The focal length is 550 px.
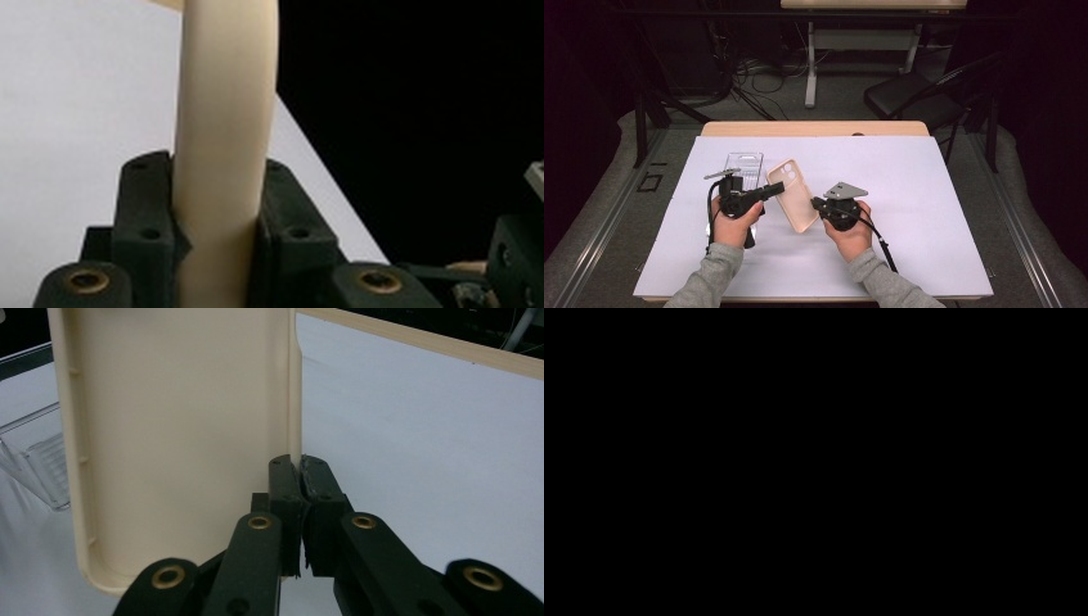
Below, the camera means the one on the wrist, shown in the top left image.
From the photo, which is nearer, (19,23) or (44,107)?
(44,107)

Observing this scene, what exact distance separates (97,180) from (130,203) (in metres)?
0.239

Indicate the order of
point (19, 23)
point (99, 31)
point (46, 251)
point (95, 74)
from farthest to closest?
1. point (99, 31)
2. point (95, 74)
3. point (19, 23)
4. point (46, 251)

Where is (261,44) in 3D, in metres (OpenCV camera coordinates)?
(-0.002, -0.016, 0.082)

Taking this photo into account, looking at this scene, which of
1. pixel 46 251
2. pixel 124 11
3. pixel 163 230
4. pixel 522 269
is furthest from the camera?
pixel 124 11

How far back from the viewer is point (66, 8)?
16.00 inches

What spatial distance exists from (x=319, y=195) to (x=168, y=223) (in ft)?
1.516

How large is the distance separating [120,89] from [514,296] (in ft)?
0.938

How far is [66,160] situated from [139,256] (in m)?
0.248

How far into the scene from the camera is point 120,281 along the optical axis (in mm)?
72

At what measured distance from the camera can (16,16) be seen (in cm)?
35.4

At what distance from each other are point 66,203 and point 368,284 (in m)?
0.241

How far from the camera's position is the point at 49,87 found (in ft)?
1.098

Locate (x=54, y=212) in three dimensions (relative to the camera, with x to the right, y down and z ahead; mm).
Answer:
(-115, 31, 275)

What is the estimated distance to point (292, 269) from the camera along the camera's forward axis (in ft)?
0.276

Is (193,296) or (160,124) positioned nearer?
(193,296)

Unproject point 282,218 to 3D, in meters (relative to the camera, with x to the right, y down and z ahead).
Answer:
(0.001, 0.011, 0.091)

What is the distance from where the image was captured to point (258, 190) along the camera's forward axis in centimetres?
9.1

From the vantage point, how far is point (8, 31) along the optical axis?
0.338 metres

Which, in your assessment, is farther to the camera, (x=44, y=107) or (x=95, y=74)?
(x=95, y=74)

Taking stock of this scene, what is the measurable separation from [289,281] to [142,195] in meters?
0.030

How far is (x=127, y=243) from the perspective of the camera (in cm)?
7.9

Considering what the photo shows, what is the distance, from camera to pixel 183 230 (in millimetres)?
90
